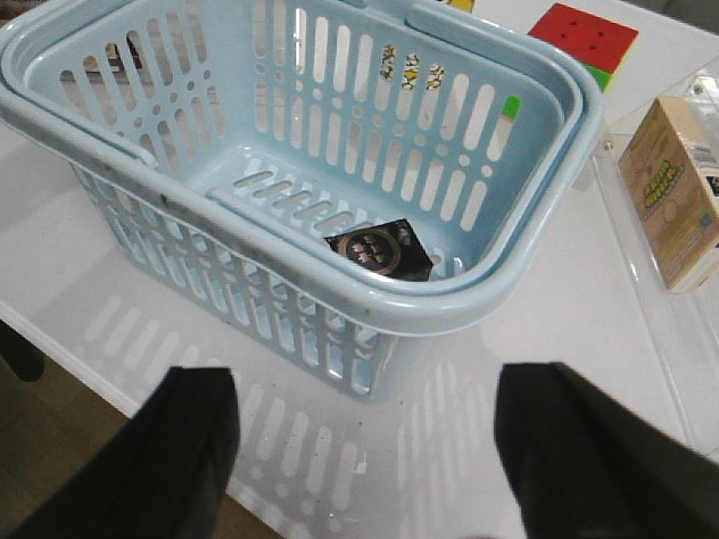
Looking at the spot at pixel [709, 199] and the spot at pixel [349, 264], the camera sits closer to the spot at pixel [349, 264].
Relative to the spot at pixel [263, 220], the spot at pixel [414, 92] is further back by 150 mm.
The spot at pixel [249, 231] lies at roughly 244 mm from the camera.
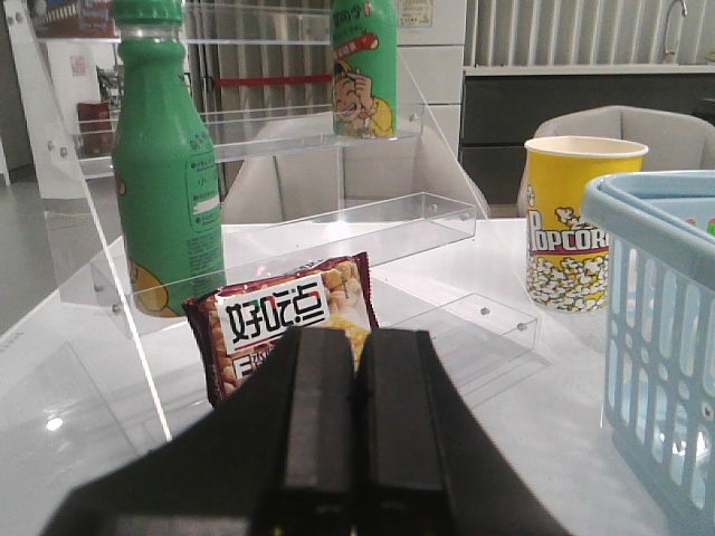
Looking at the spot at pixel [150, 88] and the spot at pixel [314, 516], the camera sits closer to the spot at pixel [314, 516].
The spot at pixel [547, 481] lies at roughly 367 mm from the camera.
